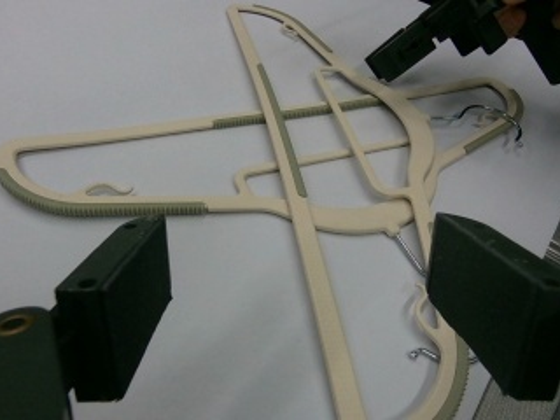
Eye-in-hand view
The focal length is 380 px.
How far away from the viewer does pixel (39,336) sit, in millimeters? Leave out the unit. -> 60
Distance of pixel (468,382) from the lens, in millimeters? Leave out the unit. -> 183
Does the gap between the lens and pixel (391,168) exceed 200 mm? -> Yes
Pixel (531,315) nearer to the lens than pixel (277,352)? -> Yes
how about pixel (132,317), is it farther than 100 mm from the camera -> No
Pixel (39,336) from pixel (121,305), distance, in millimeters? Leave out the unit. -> 15
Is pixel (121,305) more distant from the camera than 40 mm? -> Yes
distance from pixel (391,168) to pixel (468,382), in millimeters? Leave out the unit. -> 145
